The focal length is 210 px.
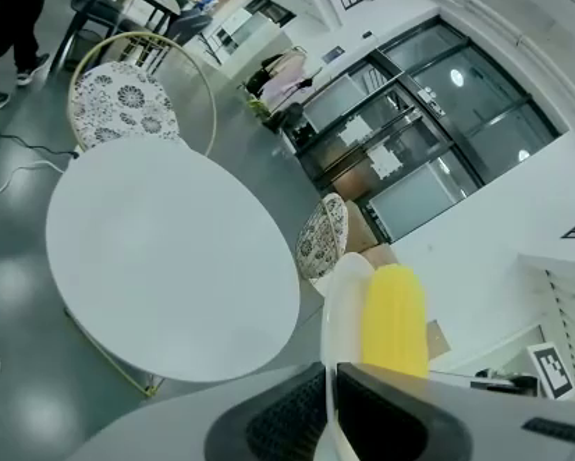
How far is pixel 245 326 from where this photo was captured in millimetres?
323

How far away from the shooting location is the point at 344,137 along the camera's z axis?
12.539ft

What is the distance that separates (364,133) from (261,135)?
1856mm

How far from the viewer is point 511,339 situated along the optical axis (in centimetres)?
186.8

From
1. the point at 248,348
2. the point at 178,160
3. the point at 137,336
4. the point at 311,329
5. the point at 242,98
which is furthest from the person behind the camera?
the point at 242,98

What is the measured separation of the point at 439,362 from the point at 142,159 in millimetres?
4142

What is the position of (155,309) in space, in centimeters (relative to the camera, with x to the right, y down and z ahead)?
(-17.0, 9.3, 23.9)

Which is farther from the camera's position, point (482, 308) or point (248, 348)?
point (482, 308)

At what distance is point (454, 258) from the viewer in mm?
2513

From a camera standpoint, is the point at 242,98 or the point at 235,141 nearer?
the point at 235,141

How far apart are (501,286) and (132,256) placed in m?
3.905

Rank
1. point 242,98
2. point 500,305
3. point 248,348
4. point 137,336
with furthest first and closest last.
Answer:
1. point 242,98
2. point 500,305
3. point 248,348
4. point 137,336

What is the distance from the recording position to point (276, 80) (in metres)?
3.752

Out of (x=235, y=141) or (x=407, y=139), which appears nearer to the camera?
(x=235, y=141)

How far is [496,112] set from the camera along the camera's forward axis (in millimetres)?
2441

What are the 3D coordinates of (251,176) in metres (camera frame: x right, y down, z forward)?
(-0.419, -0.624, 2.448)

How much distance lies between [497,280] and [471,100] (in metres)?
3.227

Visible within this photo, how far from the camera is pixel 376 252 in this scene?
8.489 feet

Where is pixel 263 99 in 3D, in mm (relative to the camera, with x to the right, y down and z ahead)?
(-527, -2578, 3956)

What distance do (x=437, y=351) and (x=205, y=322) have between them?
377.6 cm

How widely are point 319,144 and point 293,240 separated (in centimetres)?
258.0

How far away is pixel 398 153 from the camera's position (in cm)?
335.1

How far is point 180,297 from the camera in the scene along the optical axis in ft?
0.911
